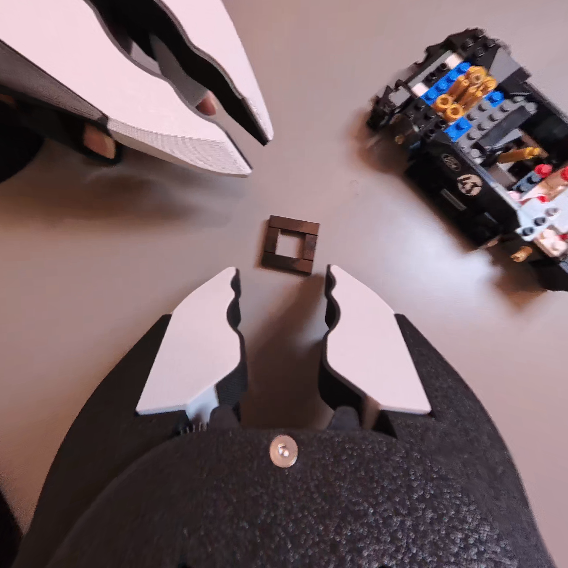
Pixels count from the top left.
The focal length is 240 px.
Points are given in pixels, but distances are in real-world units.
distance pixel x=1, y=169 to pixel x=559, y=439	39 cm
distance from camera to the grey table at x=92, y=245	16 cm
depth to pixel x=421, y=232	15 cm
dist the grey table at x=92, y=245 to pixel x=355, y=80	21 cm
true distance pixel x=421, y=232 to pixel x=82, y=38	17 cm
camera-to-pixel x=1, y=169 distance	16 cm
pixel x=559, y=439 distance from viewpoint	13 cm
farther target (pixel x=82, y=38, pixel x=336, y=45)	pixel x=336, y=45
